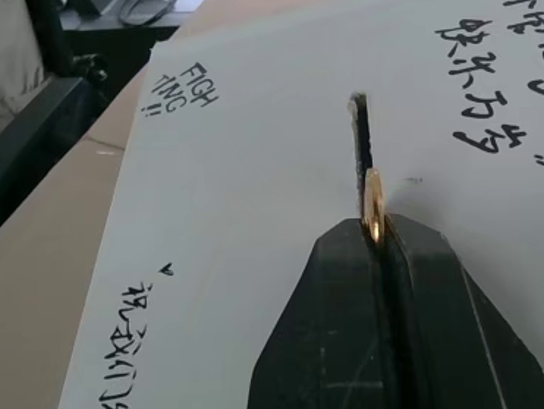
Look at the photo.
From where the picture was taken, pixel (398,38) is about 134 millimeters away.
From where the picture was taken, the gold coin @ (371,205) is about 101 millimeters away.
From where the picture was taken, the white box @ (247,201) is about 121 millimeters away.
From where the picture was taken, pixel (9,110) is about 891 millimeters away.
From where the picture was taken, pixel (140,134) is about 154 millimeters away.
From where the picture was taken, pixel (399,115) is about 120 millimeters away.
